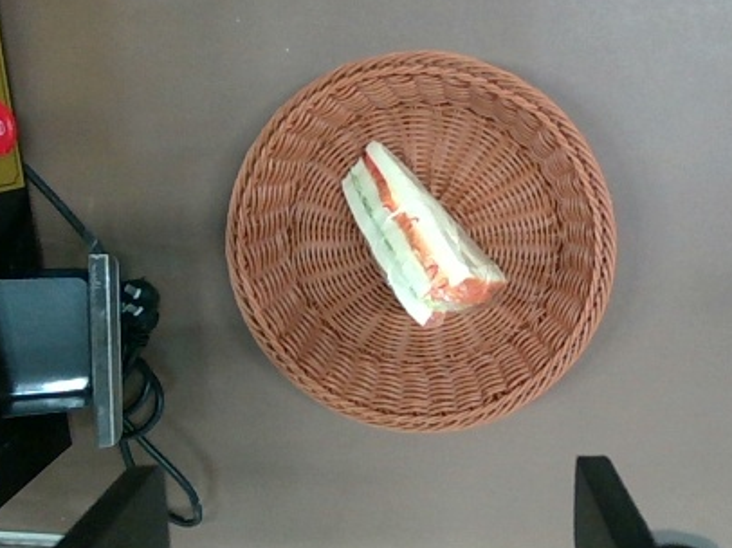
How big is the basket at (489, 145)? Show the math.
Actual size ≈ 29.0 cm
Opposite edges: (228, 241), (615, 241)
Size in pixels = 615 − 228 = 387 px
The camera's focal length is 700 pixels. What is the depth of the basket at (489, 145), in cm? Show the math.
Distance from the camera = focal length × actual size ÷ size in pixels = 700 × 29.0 ÷ 387 = 52.5 cm
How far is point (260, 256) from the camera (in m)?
0.55
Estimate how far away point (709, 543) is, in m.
0.63
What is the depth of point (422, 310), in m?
0.46
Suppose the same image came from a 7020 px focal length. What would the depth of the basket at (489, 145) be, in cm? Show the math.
Distance from the camera = focal length × actual size ÷ size in pixels = 7020 × 29.0 ÷ 387 = 526.0 cm
